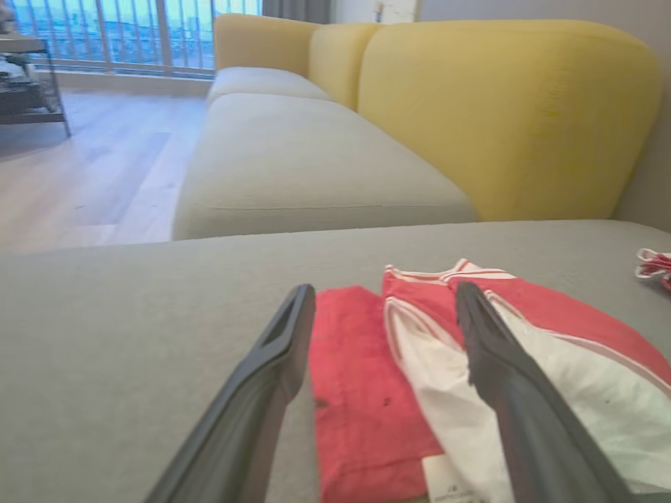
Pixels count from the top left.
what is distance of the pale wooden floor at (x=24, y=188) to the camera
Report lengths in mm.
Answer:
around 1439 mm
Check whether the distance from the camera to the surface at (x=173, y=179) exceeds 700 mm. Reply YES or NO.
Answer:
YES
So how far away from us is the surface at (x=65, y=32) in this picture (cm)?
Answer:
around 325.8 cm
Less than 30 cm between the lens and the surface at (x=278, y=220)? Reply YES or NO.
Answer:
NO
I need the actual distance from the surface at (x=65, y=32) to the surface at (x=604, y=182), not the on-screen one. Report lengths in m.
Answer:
around 4.198 m
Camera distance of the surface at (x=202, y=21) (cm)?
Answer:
around 339.7 cm
